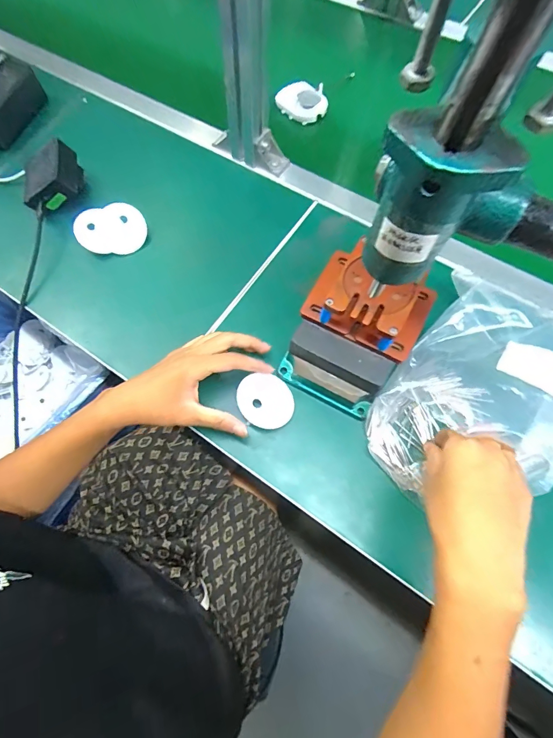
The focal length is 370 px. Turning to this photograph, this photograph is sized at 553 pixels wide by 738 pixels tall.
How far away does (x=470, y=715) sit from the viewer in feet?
0.837

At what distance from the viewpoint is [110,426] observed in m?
0.356

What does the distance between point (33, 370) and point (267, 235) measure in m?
0.641

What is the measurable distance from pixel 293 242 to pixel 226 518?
383 millimetres

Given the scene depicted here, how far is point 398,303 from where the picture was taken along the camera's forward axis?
0.339 meters

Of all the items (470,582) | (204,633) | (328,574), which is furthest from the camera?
(328,574)

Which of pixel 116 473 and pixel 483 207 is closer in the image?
pixel 483 207

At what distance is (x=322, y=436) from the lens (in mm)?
403

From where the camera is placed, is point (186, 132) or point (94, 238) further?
point (186, 132)

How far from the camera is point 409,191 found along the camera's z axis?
197 mm

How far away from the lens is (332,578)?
1026mm

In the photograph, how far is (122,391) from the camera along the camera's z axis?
1.187ft

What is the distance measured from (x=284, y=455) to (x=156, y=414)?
140mm

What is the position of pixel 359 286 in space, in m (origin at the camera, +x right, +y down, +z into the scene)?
(0.076, -0.076, 0.346)

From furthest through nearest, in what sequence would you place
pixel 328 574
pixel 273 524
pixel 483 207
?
pixel 328 574
pixel 273 524
pixel 483 207

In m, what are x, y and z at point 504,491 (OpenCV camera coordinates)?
(0.165, 0.090, 0.284)

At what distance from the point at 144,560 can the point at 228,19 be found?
0.602 meters

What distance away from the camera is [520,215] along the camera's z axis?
0.211 meters

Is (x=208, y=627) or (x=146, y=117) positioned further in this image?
(x=146, y=117)

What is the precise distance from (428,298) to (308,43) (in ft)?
2.175

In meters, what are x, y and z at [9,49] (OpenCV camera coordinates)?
(-0.441, -0.526, 0.571)

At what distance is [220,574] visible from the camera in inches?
18.50

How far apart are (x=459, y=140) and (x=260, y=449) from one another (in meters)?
0.309
